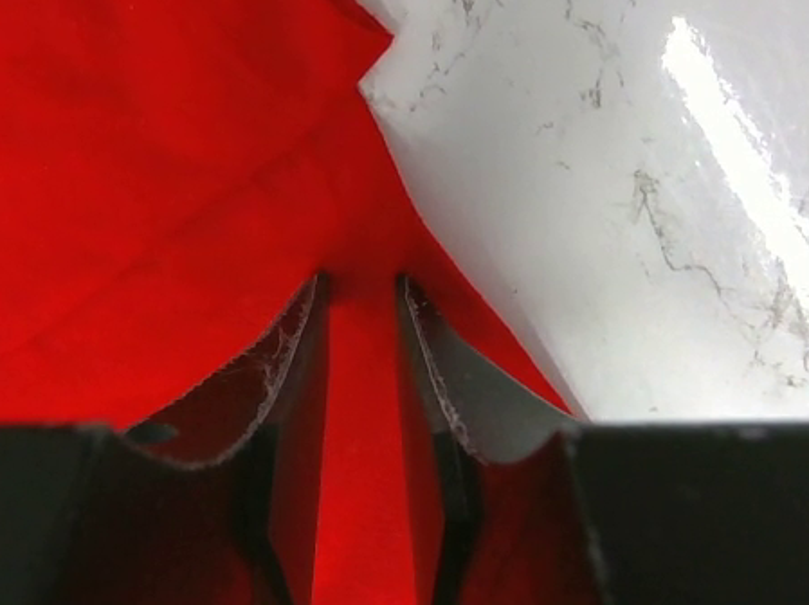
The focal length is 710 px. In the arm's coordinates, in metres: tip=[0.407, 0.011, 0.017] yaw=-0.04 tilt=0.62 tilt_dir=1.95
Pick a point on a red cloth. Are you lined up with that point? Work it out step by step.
Red cloth: pixel (90, 139)
Spot straight below the gripper: (366, 289)
Offset right in the image ≈ -0.062 m
Offset up in the image ≈ 0.031 m
Image right, in the arm's axes = (cos(yaw), sin(yaw)) = (cos(-0.04), sin(-0.04)) = (0.999, -0.040)
Image up, in the arm's axes = (-sin(yaw), cos(yaw)) = (0.040, 0.999)
Move = offset right × image right + offset up × image up = -0.062 × (0.999, -0.040) + 0.031 × (0.040, 0.999) = (-0.061, 0.033) m
New position = tip + move = (0.407, 0.011) + (-0.061, 0.033) = (0.346, 0.044) m
Length of the move = √((-0.061)² + 0.033²) = 0.069 m
Lined up (within 0.02 m)? 0.069 ≥ 0.02, so no
